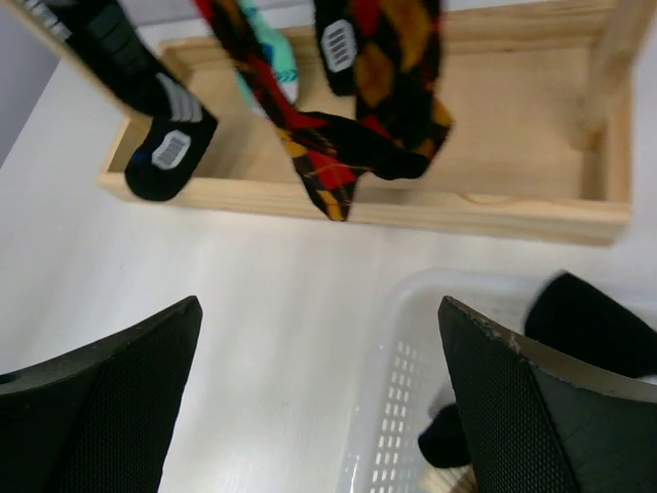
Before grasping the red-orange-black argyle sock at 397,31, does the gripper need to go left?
No

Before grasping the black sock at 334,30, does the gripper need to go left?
No

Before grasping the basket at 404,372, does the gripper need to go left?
No

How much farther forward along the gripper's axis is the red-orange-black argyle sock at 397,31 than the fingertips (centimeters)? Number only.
11.3

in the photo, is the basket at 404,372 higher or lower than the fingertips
Lower

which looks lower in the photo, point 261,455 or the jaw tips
Point 261,455

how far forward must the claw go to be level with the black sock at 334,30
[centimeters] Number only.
39.7

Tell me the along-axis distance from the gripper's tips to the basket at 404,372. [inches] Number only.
1.3

